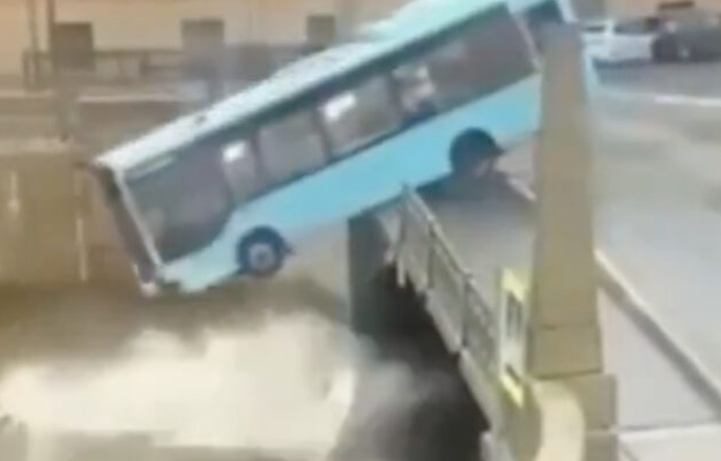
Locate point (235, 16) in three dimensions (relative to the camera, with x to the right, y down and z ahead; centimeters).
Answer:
(-277, -470, 3501)

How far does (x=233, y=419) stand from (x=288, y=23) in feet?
63.2

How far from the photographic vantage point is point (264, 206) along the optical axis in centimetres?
1921

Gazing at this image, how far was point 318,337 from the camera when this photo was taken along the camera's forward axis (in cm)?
2049

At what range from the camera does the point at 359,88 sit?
19.6m

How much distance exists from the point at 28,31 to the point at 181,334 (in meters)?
15.8

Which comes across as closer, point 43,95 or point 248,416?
point 248,416

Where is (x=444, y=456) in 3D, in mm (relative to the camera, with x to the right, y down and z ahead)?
(866, 2338, 16298)

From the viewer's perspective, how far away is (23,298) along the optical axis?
74.8 ft

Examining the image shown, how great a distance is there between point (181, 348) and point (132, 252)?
1610 millimetres

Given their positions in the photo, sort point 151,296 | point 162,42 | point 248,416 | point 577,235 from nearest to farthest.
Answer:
point 577,235 < point 248,416 < point 151,296 < point 162,42

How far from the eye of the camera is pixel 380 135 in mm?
19723

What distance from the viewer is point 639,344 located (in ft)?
49.6

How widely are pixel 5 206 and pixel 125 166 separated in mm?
7601

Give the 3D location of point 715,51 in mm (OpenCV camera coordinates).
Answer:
(7994, -4021, 36397)

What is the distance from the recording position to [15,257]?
2446cm

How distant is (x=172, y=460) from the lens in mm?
15991

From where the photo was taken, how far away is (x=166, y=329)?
69.0 ft

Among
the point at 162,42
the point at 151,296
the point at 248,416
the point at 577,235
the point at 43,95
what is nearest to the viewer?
the point at 577,235

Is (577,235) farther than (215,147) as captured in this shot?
No

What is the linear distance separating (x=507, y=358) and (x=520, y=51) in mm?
9568

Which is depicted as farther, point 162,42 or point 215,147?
point 162,42

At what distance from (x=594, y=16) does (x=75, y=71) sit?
1239 centimetres
